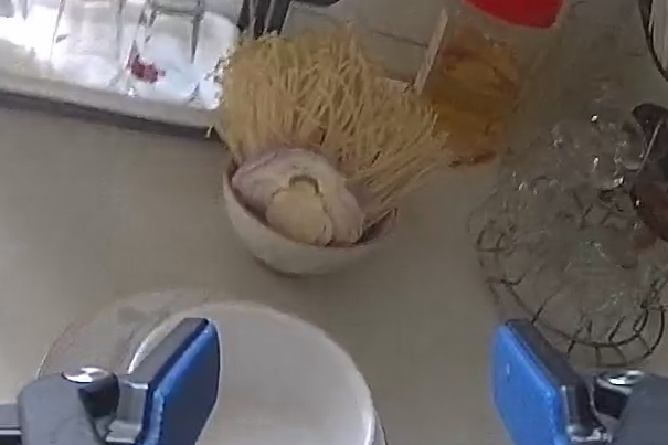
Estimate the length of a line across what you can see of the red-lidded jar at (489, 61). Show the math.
True size ≈ 8.4 cm
Edge pixels: (433, 37), (526, 77)
Size in the image = √((526 - 433)² + (77 - 37)²) = 101 px
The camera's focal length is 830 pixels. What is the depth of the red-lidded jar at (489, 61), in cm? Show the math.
Depth = focal length · true size / size in the image = 830 · 8.4 / 101 = 69.0 cm
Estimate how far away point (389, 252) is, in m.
0.608
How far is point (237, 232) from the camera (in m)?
0.524
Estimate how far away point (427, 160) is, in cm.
55.3
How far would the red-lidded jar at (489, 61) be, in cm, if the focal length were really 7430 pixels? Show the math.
Depth = focal length · true size / size in the image = 7430 · 8.4 / 101 = 617.9 cm
